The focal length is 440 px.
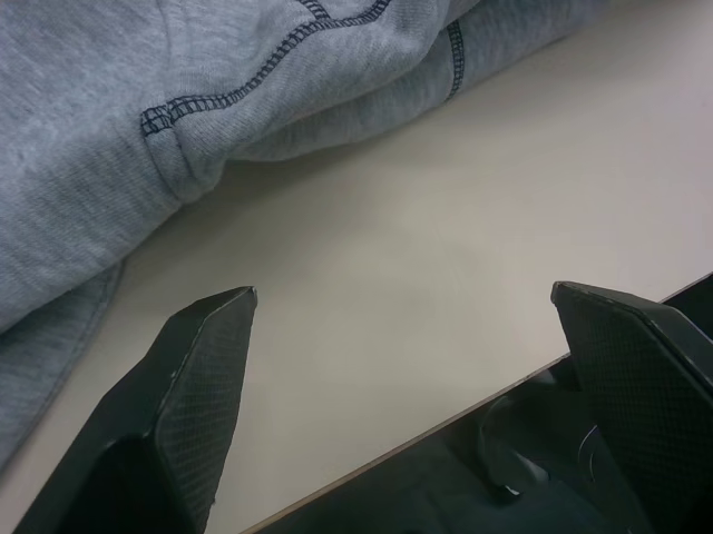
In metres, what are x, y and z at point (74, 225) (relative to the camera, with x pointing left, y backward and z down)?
(0.060, -0.092, -0.009)

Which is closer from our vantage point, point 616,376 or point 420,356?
point 616,376

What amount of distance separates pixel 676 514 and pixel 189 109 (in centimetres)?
10.8

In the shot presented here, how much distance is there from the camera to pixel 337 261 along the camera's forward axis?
0.13m

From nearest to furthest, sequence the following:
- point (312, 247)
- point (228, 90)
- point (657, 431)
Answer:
point (657, 431)
point (228, 90)
point (312, 247)

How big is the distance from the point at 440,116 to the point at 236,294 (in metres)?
0.10

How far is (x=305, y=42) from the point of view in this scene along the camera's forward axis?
96 millimetres

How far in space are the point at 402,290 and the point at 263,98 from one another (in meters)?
0.07

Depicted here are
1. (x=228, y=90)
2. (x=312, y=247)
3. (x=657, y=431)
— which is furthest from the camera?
(x=312, y=247)

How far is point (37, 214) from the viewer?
8.8cm

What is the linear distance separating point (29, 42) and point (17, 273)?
6.3cm

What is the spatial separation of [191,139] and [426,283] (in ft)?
0.25

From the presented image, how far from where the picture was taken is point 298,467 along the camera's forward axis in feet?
0.38

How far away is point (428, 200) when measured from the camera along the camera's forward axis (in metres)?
0.14

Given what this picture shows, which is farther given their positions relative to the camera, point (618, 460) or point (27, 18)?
point (27, 18)

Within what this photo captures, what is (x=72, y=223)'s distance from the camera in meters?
0.09

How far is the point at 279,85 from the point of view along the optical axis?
9.5 cm

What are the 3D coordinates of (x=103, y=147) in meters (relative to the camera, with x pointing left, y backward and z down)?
(0.051, -0.087, -0.024)

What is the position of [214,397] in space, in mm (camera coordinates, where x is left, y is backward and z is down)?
(24, -73, 22)

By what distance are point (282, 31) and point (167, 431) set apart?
0.278ft

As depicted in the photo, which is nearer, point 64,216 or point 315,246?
point 64,216

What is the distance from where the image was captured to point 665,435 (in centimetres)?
6.4

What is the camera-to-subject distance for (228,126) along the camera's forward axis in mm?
91
